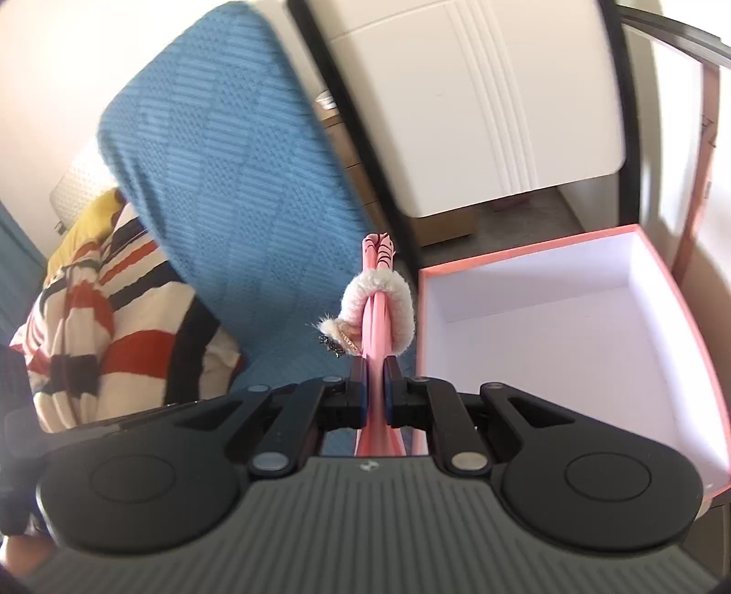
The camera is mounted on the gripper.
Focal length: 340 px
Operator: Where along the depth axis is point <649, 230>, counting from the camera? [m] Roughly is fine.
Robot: Its depth is about 0.34 meters.
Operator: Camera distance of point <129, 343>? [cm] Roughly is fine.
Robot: Estimated at 52 centimeters.
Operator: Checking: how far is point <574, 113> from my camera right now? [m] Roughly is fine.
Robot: Estimated at 0.28 meters.
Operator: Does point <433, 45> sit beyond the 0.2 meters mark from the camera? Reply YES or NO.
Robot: YES
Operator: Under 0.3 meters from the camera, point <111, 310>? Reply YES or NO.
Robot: NO
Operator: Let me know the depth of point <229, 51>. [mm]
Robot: 270 millimeters.
